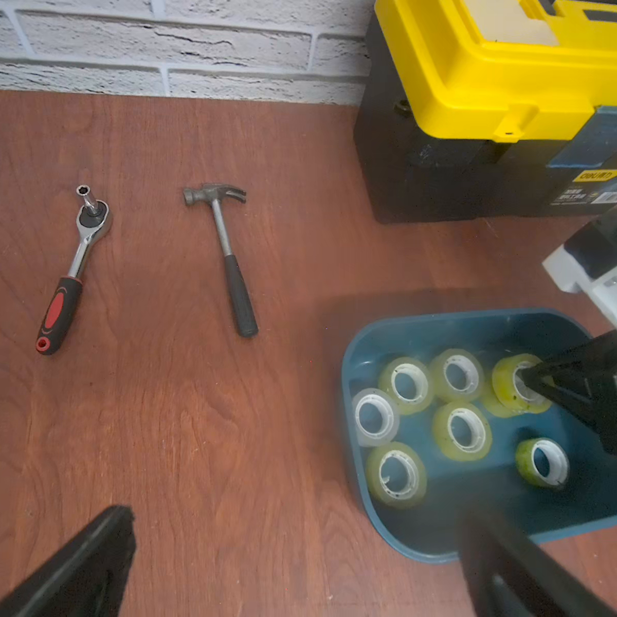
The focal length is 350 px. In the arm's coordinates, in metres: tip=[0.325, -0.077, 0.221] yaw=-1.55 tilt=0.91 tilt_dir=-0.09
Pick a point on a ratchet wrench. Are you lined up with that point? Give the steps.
Ratchet wrench: at (95, 213)
Spot straight below the gripper: (261, 495)
Gap right in the picture: about -0.176 m
Gap up in the picture: about 0.239 m
Picture right, in the arm's axes = (cos(yaw), sin(yaw)) = (cos(-1.55), sin(-1.55)) = (0.021, -1.000)
Picture up, in the arm's axes = (-sin(yaw), cos(yaw)) = (1.000, 0.021)
Move = gap right * picture right + gap up * picture up = -0.176 * (0.021, -1.000) + 0.239 * (1.000, 0.021) = (0.235, 0.181) m
Target = tip + move = (0.325, -0.077) + (0.235, 0.181) = (0.560, 0.104) m
Length of the move = sqrt(0.235^2 + 0.181^2) = 0.297 m
Lined up (within 0.02 m)? 0.297 >= 0.02, so no
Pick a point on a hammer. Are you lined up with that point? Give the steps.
Hammer: at (211, 194)
Spot straight below the gripper: (261, 495)
Gap right in the picture: about -0.067 m
Gap up in the picture: about 0.276 m
Picture right, in the arm's axes = (cos(yaw), sin(yaw)) = (cos(-1.55), sin(-1.55)) = (0.021, -1.000)
Picture up, in the arm's axes = (-sin(yaw), cos(yaw)) = (1.000, 0.021)
Move = gap right * picture right + gap up * picture up = -0.067 * (0.021, -1.000) + 0.276 * (1.000, 0.021) = (0.275, 0.073) m
Target = tip + move = (0.325, -0.077) + (0.275, 0.073) = (0.600, -0.004) m
Length of the move = sqrt(0.275^2 + 0.073^2) = 0.285 m
Lined up (within 0.02 m)? 0.285 >= 0.02, so no
